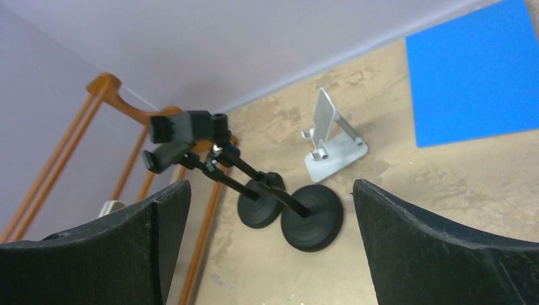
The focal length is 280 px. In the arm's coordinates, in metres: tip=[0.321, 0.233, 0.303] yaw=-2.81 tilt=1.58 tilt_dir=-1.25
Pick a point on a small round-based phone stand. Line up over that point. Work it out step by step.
Small round-based phone stand: pixel (311, 231)
Spot straight below the gripper: (420, 288)
Offset right in the picture ≈ -0.125 m
Offset up in the picture ≈ 0.098 m
Picture right, in the arm's axes = (cos(yaw), sin(yaw)) = (cos(-2.81), sin(-2.81)) = (-0.946, -0.326)
Picture up, in the arm's axes = (-sin(yaw), cos(yaw)) = (0.326, -0.946)
Move = offset right * picture right + offset up * picture up = -0.125 * (-0.946, -0.326) + 0.098 * (0.326, -0.946) = (0.150, -0.052) m
New position = tip + move = (0.321, 0.233) + (0.150, -0.052) = (0.471, 0.181) m
Distance to move = sqrt(0.150^2 + (-0.052)^2) = 0.159 m
Lined up before the move (within 0.02 m)? 0.159 >= 0.02, so no
